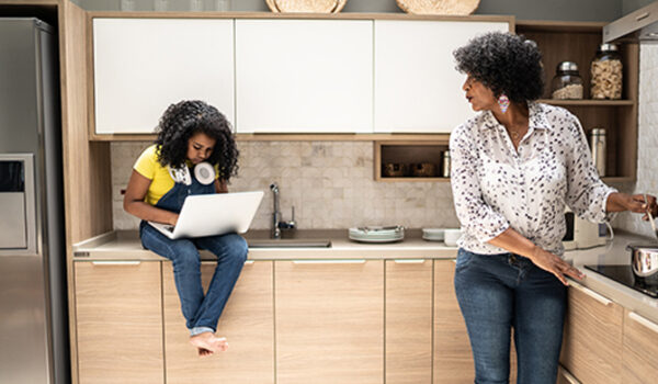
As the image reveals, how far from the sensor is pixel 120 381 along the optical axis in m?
2.46

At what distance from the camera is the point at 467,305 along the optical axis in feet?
5.73

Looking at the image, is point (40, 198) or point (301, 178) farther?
point (301, 178)

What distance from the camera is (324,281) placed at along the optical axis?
8.05 feet

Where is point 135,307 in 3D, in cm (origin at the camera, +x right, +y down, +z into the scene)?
(-91, 54, 243)

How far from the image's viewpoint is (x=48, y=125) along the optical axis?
7.66 ft

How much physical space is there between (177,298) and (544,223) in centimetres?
164

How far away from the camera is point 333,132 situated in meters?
2.62

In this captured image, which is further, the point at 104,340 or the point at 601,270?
the point at 104,340

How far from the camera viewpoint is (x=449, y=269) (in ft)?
8.07

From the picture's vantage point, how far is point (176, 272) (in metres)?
2.25

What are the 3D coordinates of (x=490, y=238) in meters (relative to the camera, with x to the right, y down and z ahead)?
(0.50, 0.14, 1.61)

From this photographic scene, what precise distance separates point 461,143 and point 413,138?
92 centimetres

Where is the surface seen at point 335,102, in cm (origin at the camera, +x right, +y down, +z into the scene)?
(3, -45, 261)

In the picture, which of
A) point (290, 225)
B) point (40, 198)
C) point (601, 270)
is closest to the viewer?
point (601, 270)

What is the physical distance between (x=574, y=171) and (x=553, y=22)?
1.37 m

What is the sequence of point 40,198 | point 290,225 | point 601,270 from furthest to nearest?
point 290,225 → point 40,198 → point 601,270

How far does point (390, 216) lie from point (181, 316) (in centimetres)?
127

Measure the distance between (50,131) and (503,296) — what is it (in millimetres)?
2045

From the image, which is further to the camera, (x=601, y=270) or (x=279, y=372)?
(x=279, y=372)

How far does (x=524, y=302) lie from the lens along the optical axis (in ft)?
5.57

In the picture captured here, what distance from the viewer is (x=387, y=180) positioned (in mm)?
2764

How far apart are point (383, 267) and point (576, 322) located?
2.95 ft
